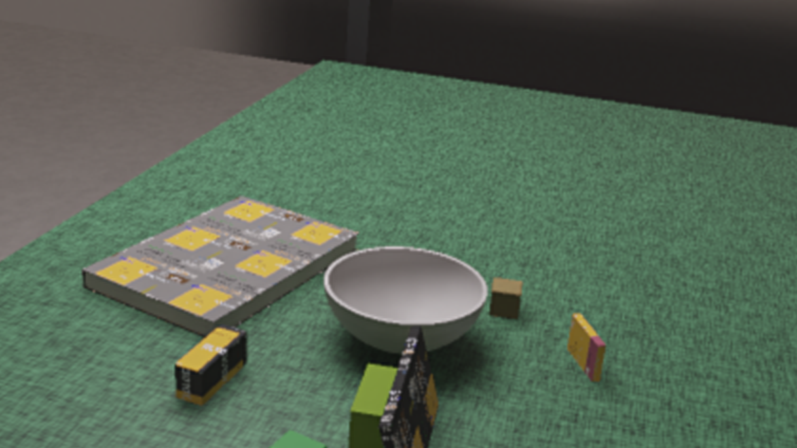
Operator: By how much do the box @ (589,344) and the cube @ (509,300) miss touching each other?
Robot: 0.064 meters.
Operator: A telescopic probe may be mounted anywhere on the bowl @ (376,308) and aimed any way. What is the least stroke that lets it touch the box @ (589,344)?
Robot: 0.085 meters.
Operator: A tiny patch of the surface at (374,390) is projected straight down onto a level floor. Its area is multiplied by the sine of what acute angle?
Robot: 90°.
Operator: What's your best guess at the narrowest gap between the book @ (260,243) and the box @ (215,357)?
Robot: 0.026 meters.
